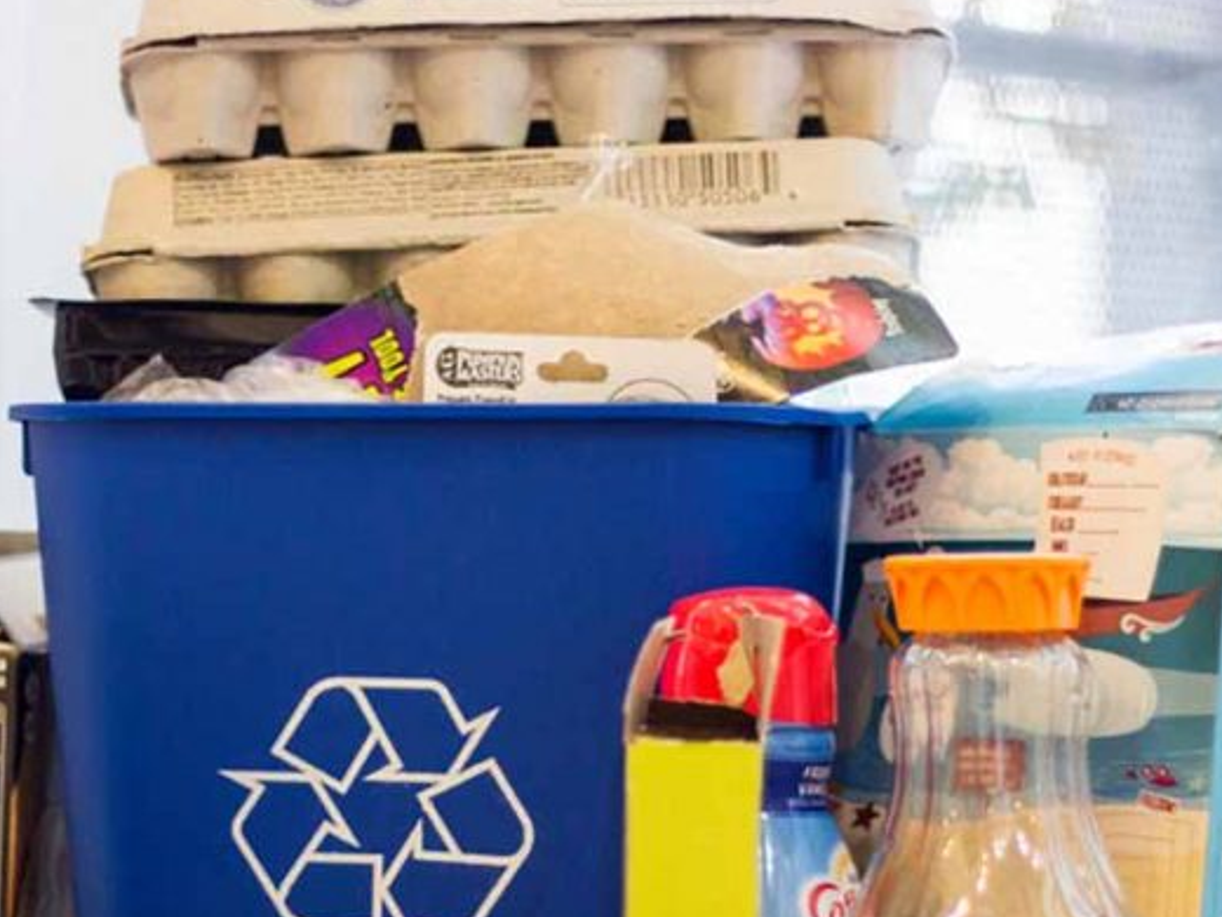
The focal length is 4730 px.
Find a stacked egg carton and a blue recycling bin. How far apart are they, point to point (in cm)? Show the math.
Stacked egg carton: at (511, 106), depth ≈ 175.6 cm
Blue recycling bin: at (384, 694), depth ≈ 160.0 cm
Difference in the image plane ≈ 22.3 cm
Depth difference = 175.6 − 160.0 = 15.6 cm
Distance = √(difference in the image plane² + depth difference²) = √(22.3² + 15.6²) = 27.2 cm
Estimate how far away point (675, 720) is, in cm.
145.0
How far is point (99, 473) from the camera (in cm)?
161.6
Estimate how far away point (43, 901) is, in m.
1.737
